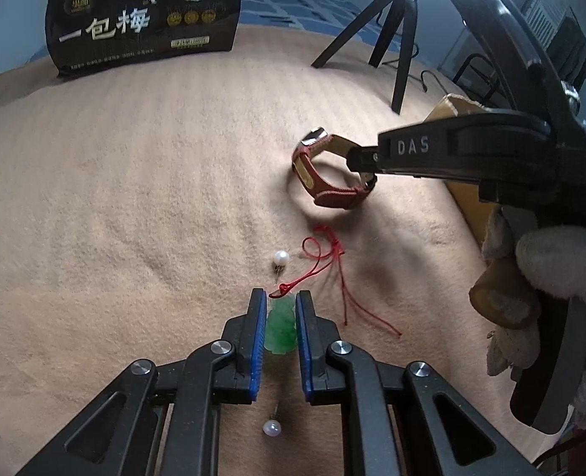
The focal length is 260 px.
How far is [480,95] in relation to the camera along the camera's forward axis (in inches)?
61.72

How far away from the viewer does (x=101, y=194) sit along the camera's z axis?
0.14 metres

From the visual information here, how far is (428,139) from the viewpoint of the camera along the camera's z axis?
3.07 inches

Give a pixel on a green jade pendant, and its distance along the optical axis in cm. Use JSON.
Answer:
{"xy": [279, 328], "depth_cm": 11.7}

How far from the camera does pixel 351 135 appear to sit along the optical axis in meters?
0.22

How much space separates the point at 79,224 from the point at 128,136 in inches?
3.21

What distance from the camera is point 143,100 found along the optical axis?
18.2cm

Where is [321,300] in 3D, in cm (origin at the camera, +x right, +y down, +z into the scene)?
(1.6, 3.5, 14.3)

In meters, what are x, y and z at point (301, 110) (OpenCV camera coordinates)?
(0.009, -0.117, 0.219)

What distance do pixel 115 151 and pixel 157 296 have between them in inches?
4.61

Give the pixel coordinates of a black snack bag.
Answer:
[144, 17]

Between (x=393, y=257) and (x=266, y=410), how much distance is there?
12.5 centimetres

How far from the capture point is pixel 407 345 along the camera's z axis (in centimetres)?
14.2

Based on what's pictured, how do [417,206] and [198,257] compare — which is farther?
[417,206]

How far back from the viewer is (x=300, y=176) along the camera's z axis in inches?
6.24

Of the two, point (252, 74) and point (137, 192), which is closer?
point (137, 192)

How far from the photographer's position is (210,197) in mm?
155

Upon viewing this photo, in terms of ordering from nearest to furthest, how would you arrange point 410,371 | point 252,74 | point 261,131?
point 410,371 < point 261,131 < point 252,74

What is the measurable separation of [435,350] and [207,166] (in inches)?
7.87
